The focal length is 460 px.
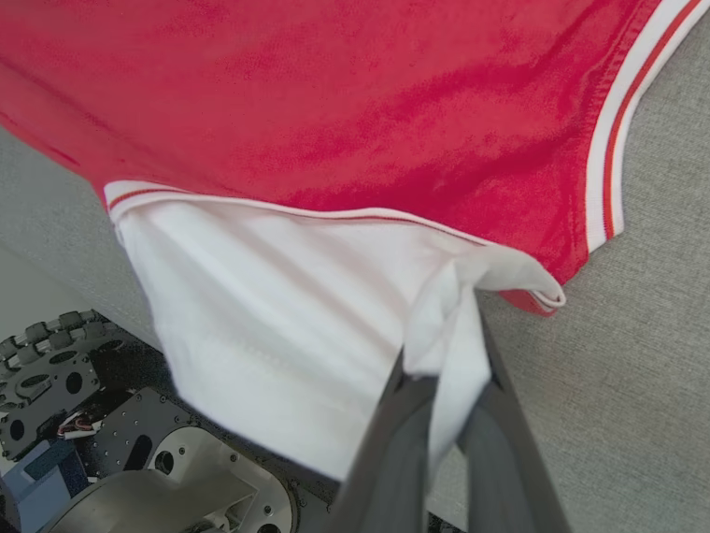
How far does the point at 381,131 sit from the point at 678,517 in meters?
0.208

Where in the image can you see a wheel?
(42, 361)

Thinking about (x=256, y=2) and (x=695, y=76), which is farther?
(x=256, y=2)

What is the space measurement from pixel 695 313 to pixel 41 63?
36.8cm

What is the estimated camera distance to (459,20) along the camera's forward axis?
0.208 m

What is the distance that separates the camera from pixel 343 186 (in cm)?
21.5

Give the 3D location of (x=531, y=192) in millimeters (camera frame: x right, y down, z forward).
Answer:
(75, -32, 189)

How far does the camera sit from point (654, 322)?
0.556 ft

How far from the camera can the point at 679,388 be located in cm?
16.4

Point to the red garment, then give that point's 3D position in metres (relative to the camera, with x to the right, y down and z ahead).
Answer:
[355, 71], at (0.001, -0.093, 0.225)

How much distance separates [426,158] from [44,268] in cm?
24.5

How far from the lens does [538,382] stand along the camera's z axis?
18.7 centimetres

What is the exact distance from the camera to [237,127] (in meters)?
0.242

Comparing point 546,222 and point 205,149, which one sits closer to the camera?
point 546,222

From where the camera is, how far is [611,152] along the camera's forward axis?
17.8 cm

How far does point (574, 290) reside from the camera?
0.597ft

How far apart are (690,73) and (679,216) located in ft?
0.204

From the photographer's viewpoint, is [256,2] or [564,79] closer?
[564,79]

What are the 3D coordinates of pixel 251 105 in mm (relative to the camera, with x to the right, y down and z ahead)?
(-50, -80, 243)
